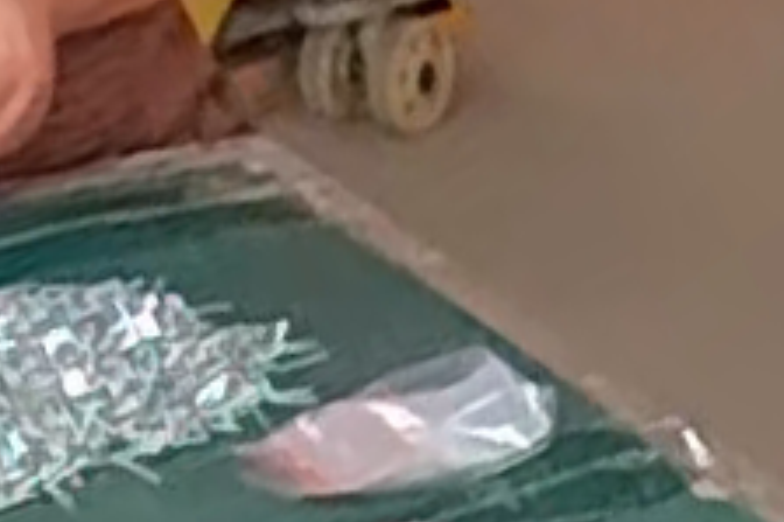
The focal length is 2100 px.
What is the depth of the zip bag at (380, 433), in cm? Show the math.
Endpoints: (258, 484), (550, 388)
True span: about 11.3 cm
Apparent span = sqrt((550 - 258)^2 + (484 - 388)^2) = 307 px
Depth = focal length * true span / apparent span = 2100 * 11.3 / 307 = 77.3 cm
